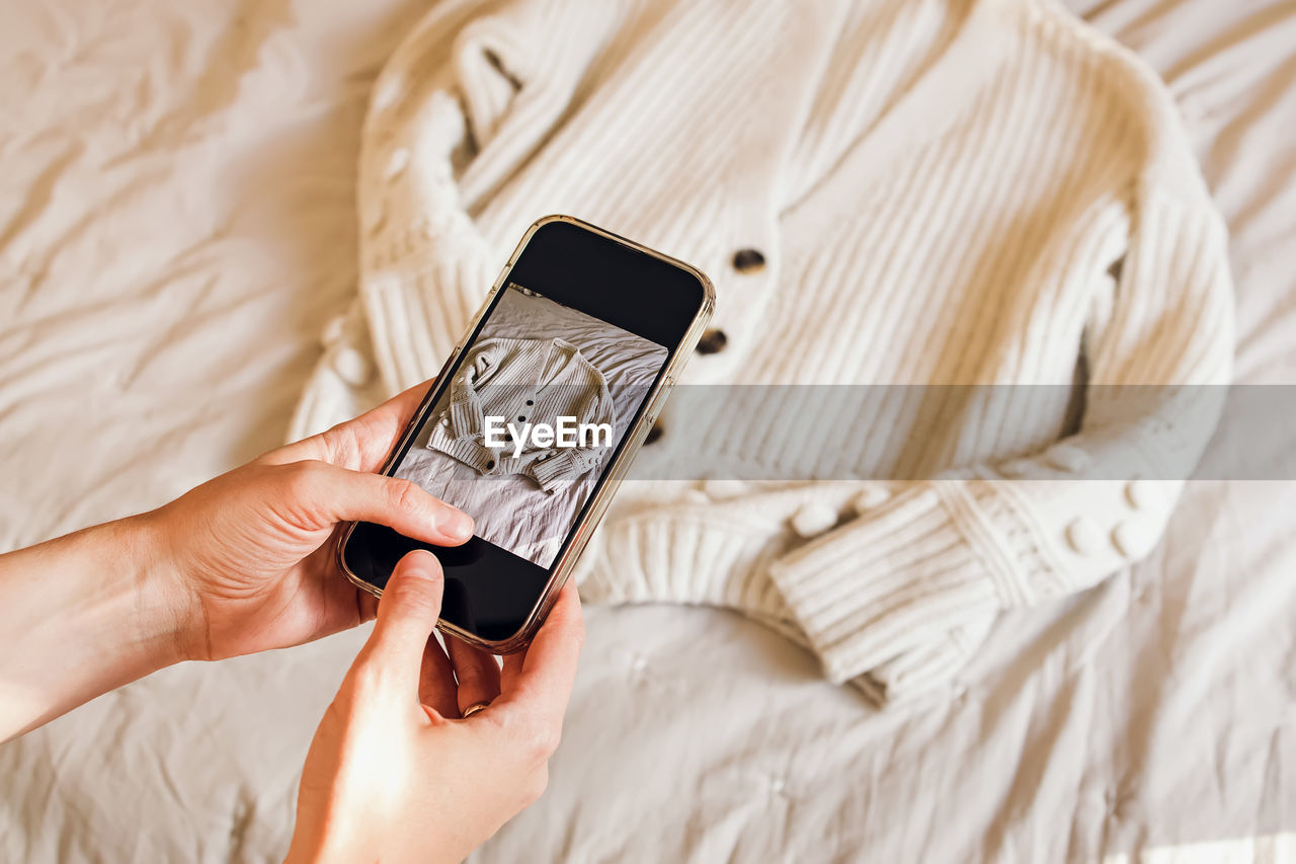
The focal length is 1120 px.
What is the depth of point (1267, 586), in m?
0.463
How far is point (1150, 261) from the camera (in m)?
0.504
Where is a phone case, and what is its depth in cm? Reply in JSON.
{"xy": [615, 467], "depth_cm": 36.5}
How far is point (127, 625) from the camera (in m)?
0.373
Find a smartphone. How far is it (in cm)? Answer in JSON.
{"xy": [537, 421], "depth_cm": 36.9}
